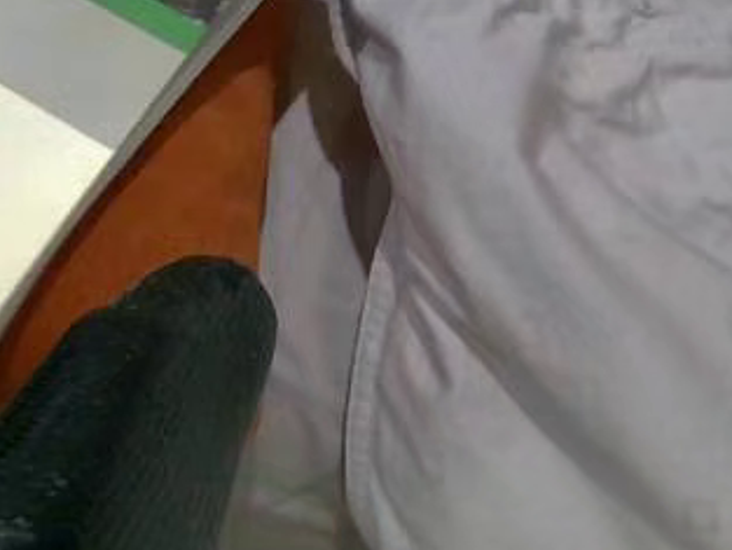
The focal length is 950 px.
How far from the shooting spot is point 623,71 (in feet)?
0.978

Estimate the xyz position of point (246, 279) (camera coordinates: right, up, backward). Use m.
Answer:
(-0.012, 0.000, -0.103)

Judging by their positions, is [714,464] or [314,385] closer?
[714,464]

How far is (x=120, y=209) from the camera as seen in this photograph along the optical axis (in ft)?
0.879

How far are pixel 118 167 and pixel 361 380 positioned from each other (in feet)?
0.339

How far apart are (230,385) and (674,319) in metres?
0.200

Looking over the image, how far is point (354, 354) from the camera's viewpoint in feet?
1.056

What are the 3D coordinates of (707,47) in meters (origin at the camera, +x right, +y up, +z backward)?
(0.117, 0.077, -0.311)

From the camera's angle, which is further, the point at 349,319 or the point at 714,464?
the point at 349,319

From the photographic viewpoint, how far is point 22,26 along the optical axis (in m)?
0.261

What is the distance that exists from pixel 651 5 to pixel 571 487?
17.8cm

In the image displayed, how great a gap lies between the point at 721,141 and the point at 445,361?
0.111 metres

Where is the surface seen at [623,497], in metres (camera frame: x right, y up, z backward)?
(0.074, -0.064, -0.271)

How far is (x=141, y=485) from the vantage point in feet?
0.235

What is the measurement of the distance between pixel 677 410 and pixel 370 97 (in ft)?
0.419

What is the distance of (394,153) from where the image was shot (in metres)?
0.279

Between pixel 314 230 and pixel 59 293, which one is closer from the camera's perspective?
pixel 59 293

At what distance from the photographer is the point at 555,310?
0.873 ft

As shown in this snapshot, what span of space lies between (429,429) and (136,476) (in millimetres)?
228

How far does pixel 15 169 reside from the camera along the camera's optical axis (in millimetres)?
250

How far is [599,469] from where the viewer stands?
0.272 m
